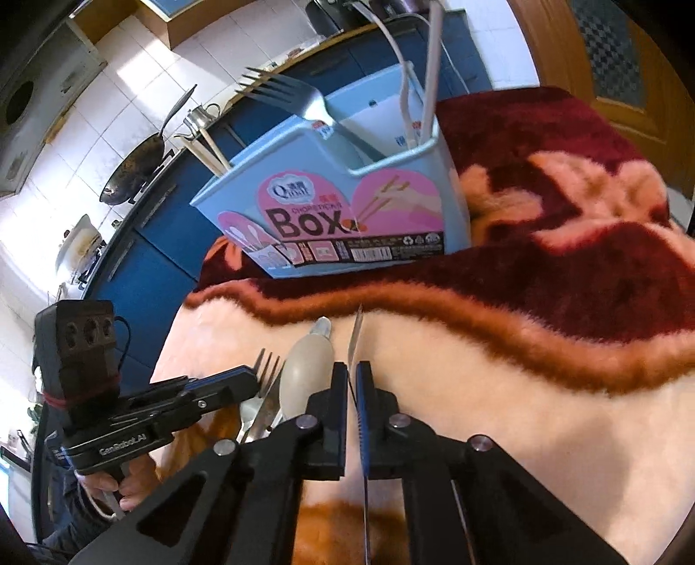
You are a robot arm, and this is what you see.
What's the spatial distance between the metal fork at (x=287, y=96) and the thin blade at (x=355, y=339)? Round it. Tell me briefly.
Estimated: 7 inches.
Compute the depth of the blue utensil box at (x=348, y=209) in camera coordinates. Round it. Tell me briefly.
6 inches or so.
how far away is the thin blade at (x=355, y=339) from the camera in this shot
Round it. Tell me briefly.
Roughly 6 inches from the viewpoint.
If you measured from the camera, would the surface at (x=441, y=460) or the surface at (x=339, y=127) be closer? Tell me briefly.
Should be the surface at (x=441, y=460).
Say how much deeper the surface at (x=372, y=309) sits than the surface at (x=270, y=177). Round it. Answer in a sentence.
That's about 1 inch.
